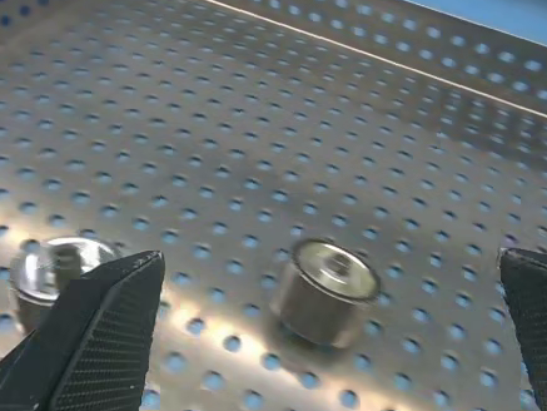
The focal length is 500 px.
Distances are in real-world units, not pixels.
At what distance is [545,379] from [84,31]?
0.33 meters

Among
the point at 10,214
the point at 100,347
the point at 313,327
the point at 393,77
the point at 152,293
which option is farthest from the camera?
the point at 393,77

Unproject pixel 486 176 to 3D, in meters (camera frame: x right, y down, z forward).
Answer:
(0.125, -0.017, 0.290)

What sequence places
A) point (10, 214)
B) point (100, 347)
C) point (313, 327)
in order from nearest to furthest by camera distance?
point (100, 347) < point (313, 327) < point (10, 214)

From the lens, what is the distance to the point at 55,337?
6.7 cm

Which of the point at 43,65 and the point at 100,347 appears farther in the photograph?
the point at 43,65

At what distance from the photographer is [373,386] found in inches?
7.40

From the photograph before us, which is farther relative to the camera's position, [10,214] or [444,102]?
[444,102]

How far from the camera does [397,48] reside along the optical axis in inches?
14.00

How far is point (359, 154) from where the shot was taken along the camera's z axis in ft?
0.94

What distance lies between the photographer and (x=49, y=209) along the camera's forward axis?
0.23 m

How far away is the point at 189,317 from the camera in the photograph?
7.76 inches

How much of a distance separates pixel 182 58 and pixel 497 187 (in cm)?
21.3

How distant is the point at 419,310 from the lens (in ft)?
0.71

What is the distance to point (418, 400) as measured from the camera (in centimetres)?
18.7

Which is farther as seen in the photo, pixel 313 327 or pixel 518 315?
pixel 313 327

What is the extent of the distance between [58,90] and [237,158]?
0.373 feet

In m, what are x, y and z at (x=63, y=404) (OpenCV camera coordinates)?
(-0.026, 0.025, 0.061)

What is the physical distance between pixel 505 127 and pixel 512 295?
264mm

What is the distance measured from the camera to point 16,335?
18.2cm

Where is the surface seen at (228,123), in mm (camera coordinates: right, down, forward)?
(-26, -47, 287)

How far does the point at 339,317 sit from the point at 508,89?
251mm

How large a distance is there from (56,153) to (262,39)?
0.574ft
